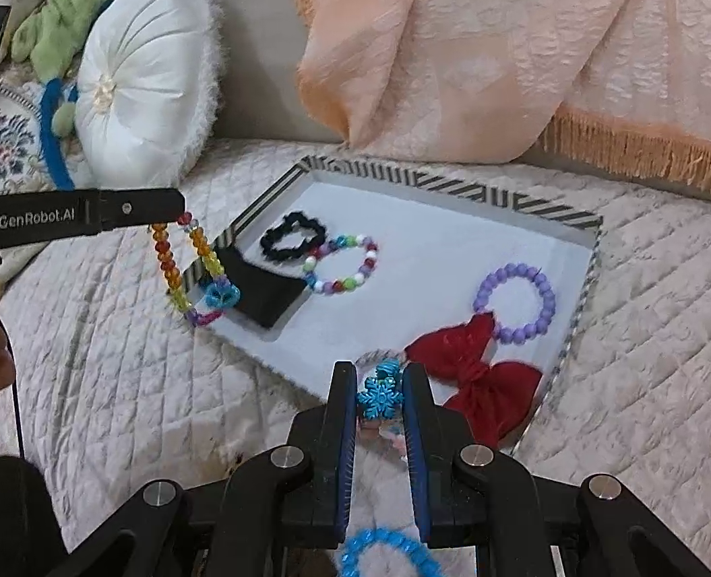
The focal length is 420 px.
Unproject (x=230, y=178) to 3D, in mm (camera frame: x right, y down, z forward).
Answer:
(-181, -157, 567)

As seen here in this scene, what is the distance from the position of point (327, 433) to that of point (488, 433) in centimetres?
16.7

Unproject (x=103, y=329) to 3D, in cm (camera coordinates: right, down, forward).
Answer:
(-29.5, 5.1, 42.2)

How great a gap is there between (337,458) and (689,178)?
415mm

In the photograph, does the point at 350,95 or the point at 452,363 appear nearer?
the point at 452,363

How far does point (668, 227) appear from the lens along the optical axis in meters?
0.301

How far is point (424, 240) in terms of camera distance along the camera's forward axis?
371 mm

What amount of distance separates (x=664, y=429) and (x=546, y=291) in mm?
139

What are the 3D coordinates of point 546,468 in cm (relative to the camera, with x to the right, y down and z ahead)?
(11.6, 11.2, 21.9)

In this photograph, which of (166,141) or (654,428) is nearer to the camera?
(654,428)

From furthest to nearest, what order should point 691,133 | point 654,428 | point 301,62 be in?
point 301,62, point 691,133, point 654,428

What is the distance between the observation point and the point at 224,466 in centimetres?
27.6

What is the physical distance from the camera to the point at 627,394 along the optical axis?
0.753 ft

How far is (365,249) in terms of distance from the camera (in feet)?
1.260

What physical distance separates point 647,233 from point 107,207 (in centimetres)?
39.6

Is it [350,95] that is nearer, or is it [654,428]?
[654,428]

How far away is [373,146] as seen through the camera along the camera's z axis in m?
0.497

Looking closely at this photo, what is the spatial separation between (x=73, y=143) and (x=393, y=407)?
2.792 ft

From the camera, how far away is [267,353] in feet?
1.100

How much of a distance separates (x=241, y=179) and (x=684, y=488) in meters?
0.595

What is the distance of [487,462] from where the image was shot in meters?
0.073

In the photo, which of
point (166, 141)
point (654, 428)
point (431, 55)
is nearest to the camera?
point (654, 428)

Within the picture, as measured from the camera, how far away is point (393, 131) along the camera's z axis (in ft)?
1.536
